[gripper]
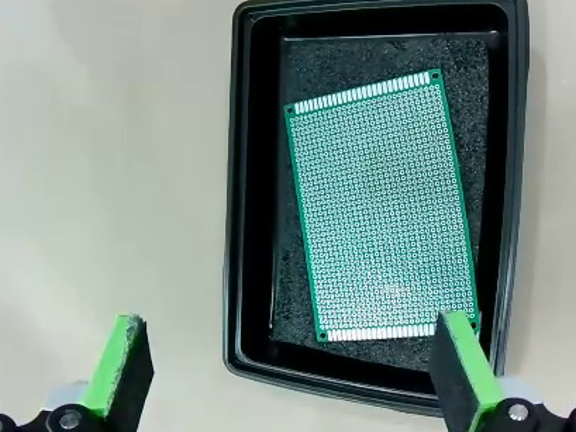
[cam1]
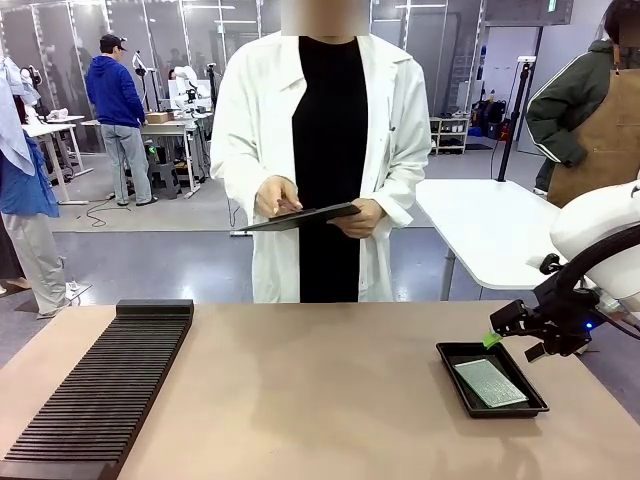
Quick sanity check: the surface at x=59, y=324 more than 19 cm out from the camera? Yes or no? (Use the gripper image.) Yes.
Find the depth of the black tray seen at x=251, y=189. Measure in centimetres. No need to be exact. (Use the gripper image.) 25 cm.
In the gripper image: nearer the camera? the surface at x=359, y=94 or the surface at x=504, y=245 The surface at x=504, y=245.
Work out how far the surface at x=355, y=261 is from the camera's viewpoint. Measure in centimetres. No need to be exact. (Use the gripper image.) 24 cm.
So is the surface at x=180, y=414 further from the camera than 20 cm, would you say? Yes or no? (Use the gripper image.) Yes.
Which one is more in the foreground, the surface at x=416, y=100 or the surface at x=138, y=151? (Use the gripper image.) The surface at x=416, y=100.
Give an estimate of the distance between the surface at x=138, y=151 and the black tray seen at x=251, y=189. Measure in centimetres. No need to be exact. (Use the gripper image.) 10 cm.
